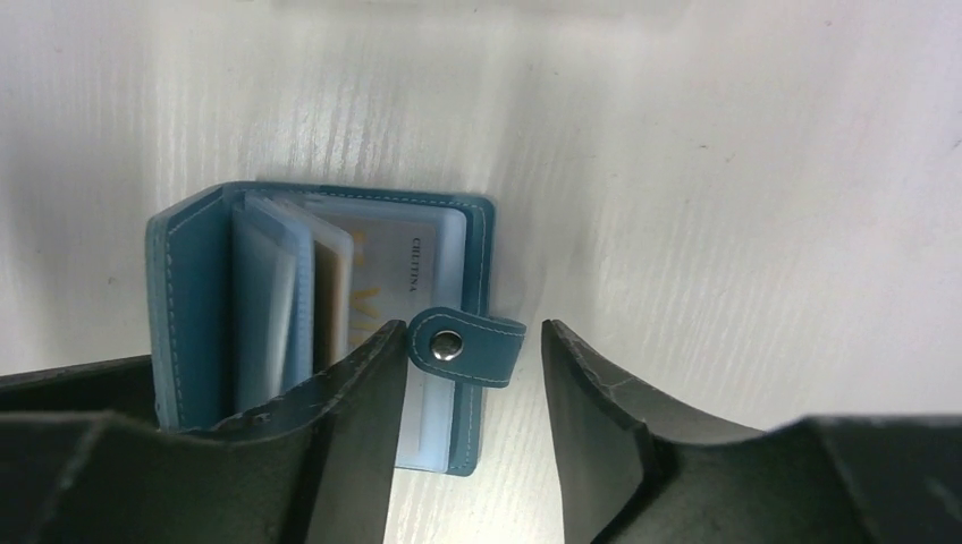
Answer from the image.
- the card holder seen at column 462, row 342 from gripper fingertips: 0.01 m.
